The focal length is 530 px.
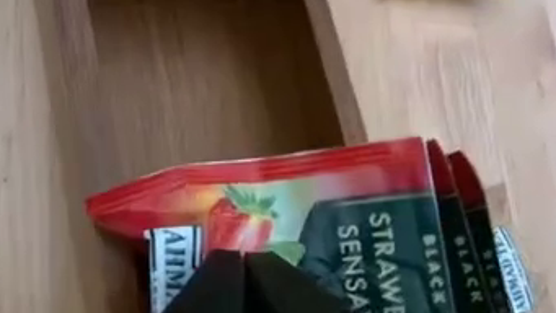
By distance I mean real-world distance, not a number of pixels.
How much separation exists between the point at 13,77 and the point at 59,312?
76 millimetres

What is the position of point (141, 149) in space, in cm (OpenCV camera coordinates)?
(-4.6, -0.2, 17.0)

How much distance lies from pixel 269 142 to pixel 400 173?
0.076 metres

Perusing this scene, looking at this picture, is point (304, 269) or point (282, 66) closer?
point (304, 269)

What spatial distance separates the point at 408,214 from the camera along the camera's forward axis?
0.119m

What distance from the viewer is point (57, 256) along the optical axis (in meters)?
0.151

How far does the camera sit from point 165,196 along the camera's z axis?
113 mm

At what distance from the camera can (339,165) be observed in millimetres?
120

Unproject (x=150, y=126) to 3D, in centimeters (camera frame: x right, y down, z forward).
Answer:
(-4.3, -1.0, 17.3)

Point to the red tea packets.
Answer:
[349,243]

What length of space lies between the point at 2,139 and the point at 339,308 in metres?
0.124

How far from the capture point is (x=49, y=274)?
0.148 metres

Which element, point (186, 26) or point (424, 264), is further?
point (186, 26)

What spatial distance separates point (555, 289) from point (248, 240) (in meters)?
0.174

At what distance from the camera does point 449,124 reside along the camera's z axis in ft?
0.773

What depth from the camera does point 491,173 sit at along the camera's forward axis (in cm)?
23.8

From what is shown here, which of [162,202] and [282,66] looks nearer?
[162,202]

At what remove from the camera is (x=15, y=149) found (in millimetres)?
153
